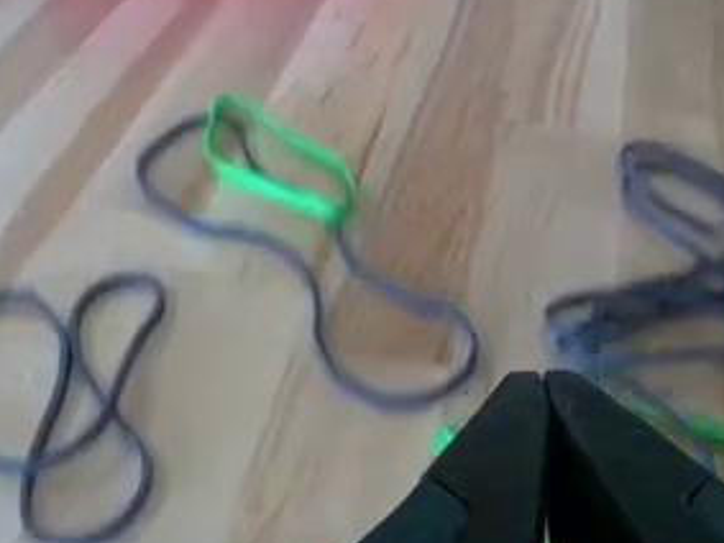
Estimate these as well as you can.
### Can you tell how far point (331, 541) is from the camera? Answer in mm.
193 mm

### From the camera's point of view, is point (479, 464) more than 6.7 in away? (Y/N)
N

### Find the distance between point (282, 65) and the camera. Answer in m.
0.340 m

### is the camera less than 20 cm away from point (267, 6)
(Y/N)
N

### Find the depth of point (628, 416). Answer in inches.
3.4 in

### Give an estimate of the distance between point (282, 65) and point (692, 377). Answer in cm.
20.6 cm

